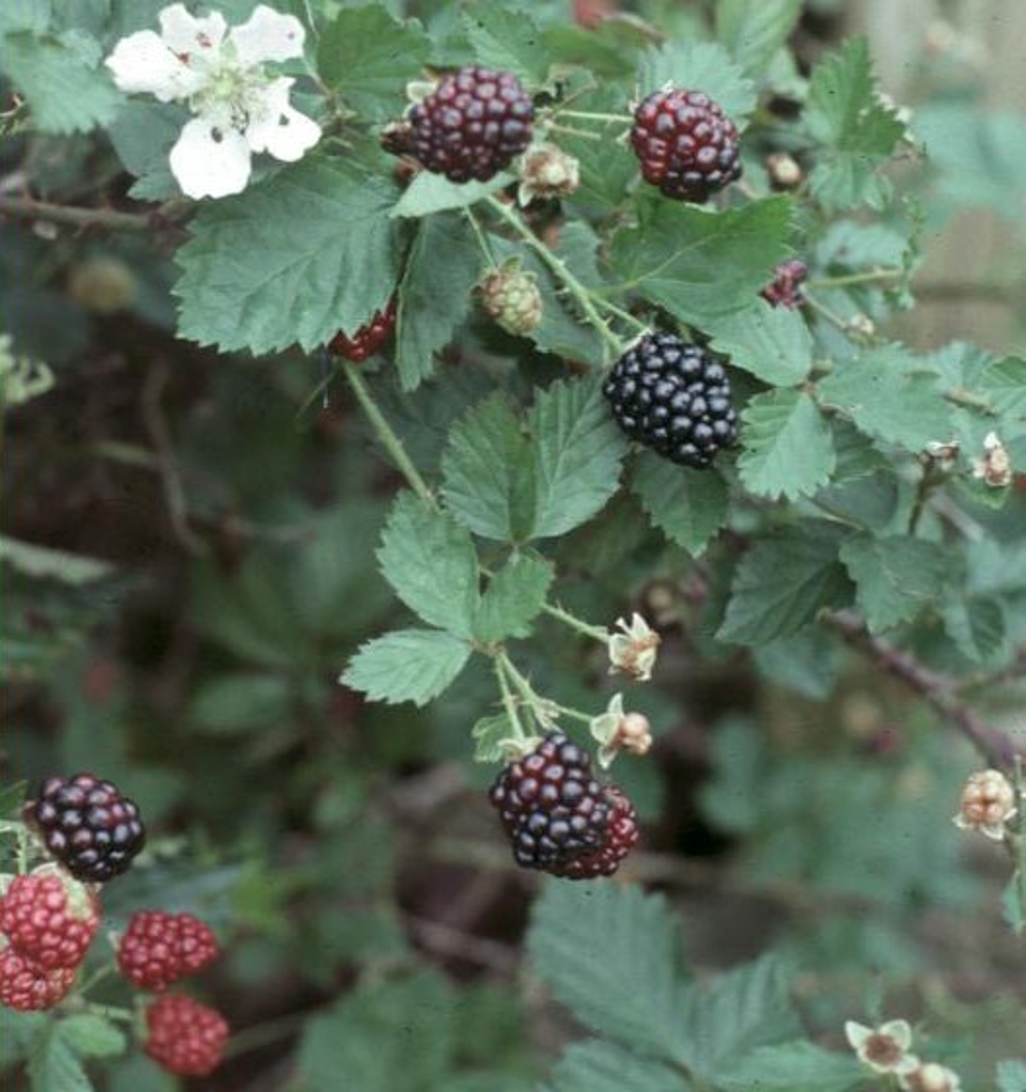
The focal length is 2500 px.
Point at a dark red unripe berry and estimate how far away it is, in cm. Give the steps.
Pixel: (473, 123)
Opposite edges: (416, 155), (527, 94)
Size in the image = √((527 − 416)² + (155 − 94)²) = 127 px
True size ≈ 1.8 cm
Distance = focal length × true size ÷ size in the image = 2500 × 1.8 ÷ 127 = 35.4 cm
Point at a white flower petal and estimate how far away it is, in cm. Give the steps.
Pixel: (151, 69)
Opposite edges: (114, 49), (196, 88)
Size in the image = √((196 − 114)² + (88 − 49)²) = 91 px
True size ≈ 1.4 cm
Distance = focal length × true size ÷ size in the image = 2500 × 1.4 ÷ 91 = 38.5 cm
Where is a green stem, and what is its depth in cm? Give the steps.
Pixel: (558, 272)
Opposite edges: (494, 197), (623, 350)
Size in the image = √((623 − 494)² + (350 − 197)²) = 200 px
True size ≈ 3.1 cm
Distance = focal length × true size ÷ size in the image = 2500 × 3.1 ÷ 200 = 38.8 cm
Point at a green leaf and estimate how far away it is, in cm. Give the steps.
Pixel: (289, 260)
Opposite edges: (180, 314), (393, 197)
Size in the image = √((393 − 180)² + (314 − 197)²) = 243 px
True size ≈ 3.8 cm
Distance = focal length × true size ÷ size in the image = 2500 × 3.8 ÷ 243 = 39.1 cm
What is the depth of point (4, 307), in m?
0.520
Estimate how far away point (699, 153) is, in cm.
37.5
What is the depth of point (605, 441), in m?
0.393
